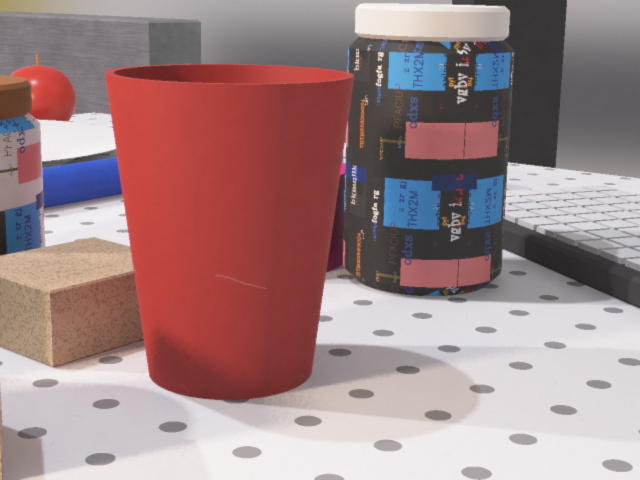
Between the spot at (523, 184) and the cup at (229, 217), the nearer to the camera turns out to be the cup at (229, 217).
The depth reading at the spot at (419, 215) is 488 mm.
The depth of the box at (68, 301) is 400 mm.
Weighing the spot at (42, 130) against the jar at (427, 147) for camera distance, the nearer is the jar at (427, 147).
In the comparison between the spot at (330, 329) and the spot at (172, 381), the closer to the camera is the spot at (172, 381).
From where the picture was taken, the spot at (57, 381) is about 387 mm away.
